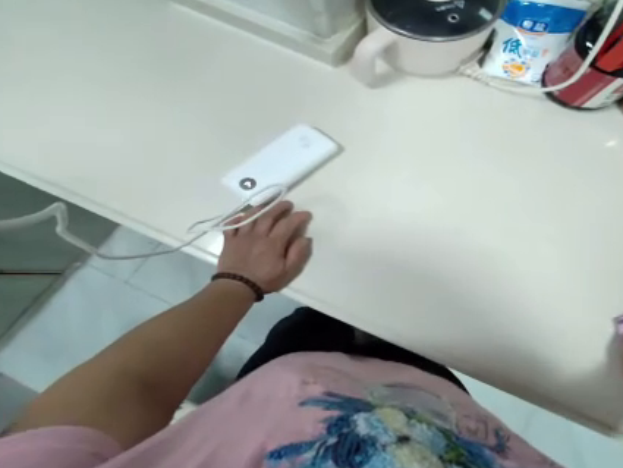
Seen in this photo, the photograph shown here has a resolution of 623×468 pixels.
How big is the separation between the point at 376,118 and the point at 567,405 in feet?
1.74

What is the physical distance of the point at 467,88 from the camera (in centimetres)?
61.2

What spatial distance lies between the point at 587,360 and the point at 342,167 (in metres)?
0.44

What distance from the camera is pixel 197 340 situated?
17.29 inches

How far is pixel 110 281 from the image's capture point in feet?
5.16

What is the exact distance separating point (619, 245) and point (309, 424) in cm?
55.7

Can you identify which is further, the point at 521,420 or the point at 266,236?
the point at 521,420

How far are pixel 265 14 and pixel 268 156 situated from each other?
0.861ft

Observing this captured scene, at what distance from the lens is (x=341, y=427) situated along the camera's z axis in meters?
0.24

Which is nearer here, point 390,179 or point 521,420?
point 390,179

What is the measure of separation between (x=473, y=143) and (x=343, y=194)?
0.691 feet

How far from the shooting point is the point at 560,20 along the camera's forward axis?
20.58 inches

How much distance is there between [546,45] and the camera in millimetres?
549

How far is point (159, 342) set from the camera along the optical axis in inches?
15.54

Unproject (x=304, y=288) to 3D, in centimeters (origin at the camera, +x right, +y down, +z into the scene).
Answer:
(-0.6, 8.6, 60.5)

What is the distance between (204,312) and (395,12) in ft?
1.79

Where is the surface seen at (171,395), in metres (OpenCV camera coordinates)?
(-0.099, 0.153, 0.385)

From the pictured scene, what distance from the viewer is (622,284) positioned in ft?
1.91

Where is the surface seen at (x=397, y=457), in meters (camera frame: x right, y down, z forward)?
(0.041, 0.132, 0.230)

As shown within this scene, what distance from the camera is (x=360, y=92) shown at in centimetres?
62.3
